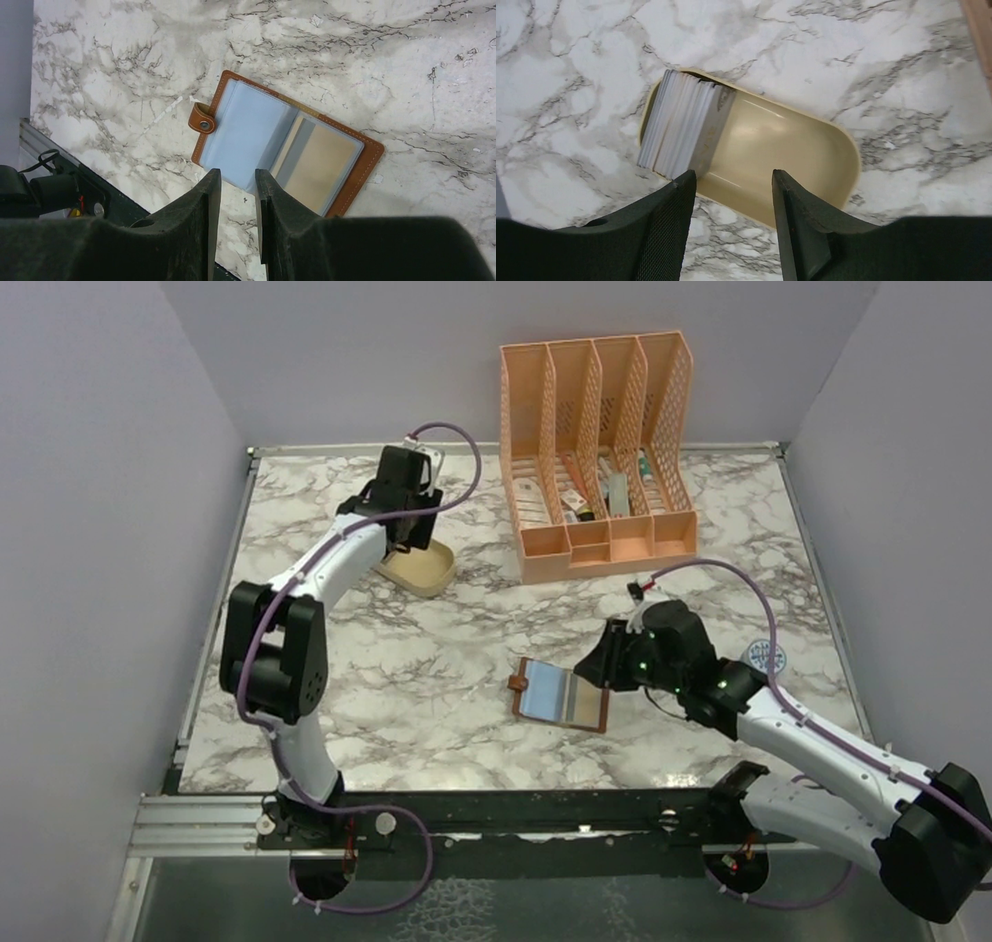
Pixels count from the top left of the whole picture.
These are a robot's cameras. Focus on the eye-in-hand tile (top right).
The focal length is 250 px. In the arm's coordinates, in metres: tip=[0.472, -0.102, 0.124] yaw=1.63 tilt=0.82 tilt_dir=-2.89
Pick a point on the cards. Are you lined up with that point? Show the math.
Cards: at (683, 125)
Going straight down, the gripper lands at: (759, 154)
Error right in the picture: about -0.052 m
Error up in the picture: about 0.029 m
Picture right, in the arm's axes = (cos(yaw), sin(yaw)) = (cos(1.63), sin(1.63)) = (-0.059, 0.998)
Picture up, in the arm's axes = (-sin(yaw), cos(yaw)) = (-0.998, -0.059)
Move = error right * picture right + error up * picture up = -0.052 * (-0.059, 0.998) + 0.029 * (-0.998, -0.059) = (-0.026, -0.054) m
New position = tip + move = (0.472, -0.102) + (-0.026, -0.054) = (0.446, -0.156) m
Distance to move = sqrt((-0.026)^2 + (-0.054)^2) = 0.060 m
Lined up (within 0.02 m)? 0.060 >= 0.02, so no
